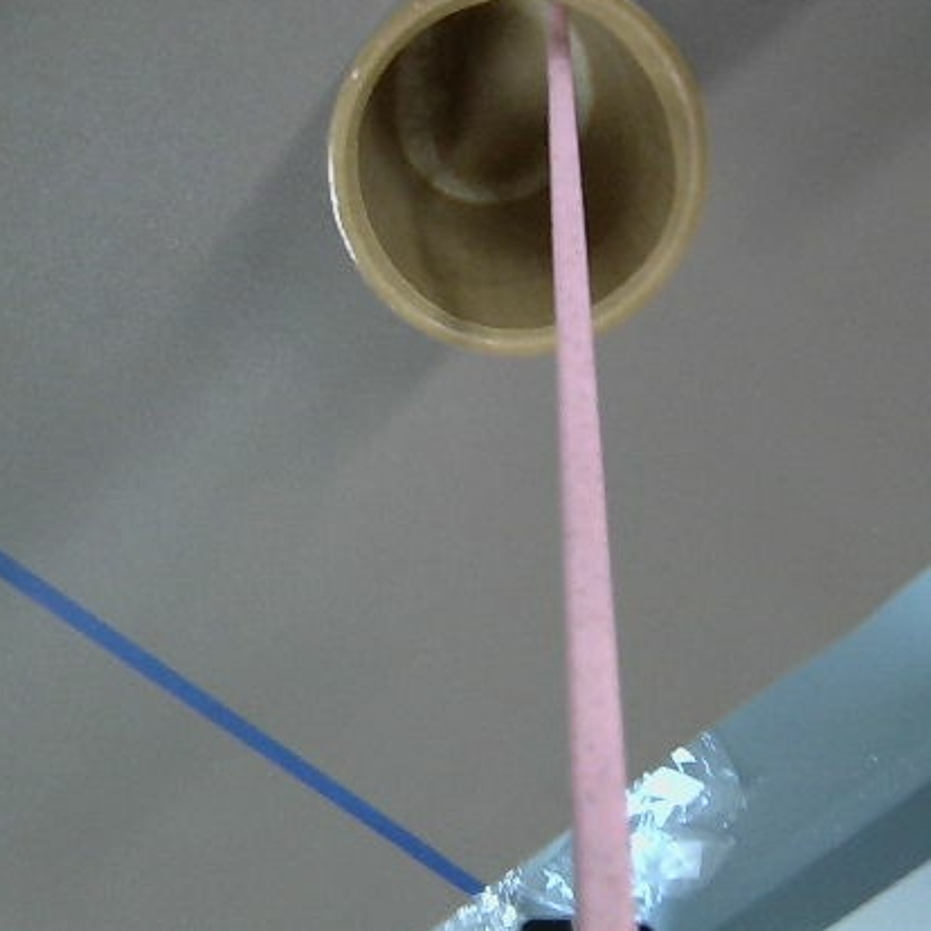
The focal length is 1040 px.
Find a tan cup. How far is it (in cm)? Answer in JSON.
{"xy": [441, 111], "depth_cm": 32.7}
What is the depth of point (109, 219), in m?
0.34
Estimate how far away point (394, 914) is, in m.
0.49
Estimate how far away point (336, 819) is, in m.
0.46
